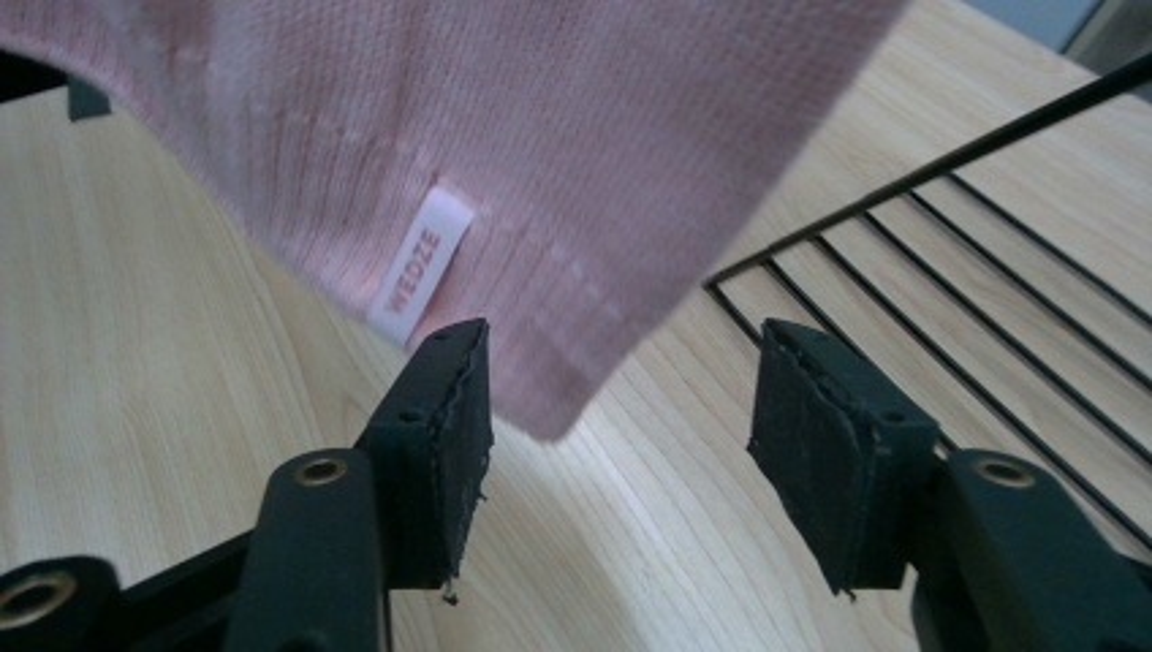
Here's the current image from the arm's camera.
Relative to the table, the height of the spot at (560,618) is 0.0 centimeters.
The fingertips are 11.9 centimeters off the table.
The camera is 21.6 centimeters above the table.
